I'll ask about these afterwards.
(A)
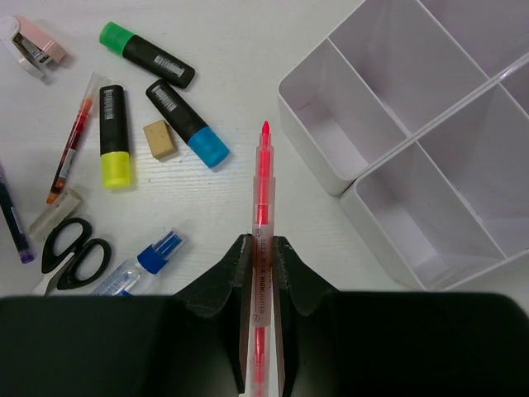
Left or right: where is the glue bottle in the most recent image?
left

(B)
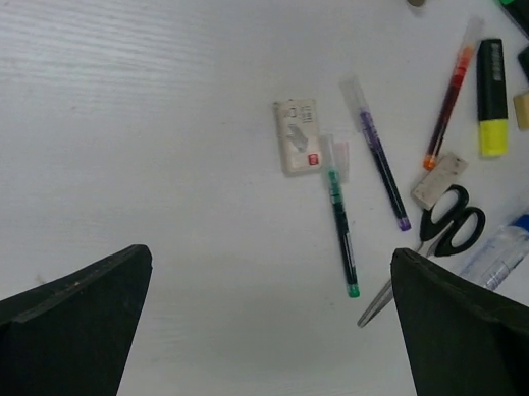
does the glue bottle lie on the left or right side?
right

